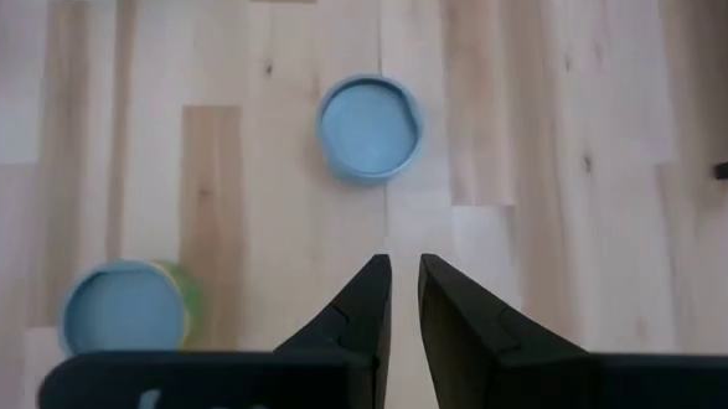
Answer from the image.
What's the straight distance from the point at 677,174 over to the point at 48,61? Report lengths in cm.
Roughly 44.0cm
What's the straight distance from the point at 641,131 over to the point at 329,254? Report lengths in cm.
Roughly 24.4cm
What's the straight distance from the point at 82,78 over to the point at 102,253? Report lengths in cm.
Roughly 11.5cm
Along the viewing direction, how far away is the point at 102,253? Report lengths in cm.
Roughly 25.0cm
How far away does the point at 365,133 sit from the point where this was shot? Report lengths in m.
Roughly 0.248m
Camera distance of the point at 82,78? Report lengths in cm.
Roughly 26.2cm
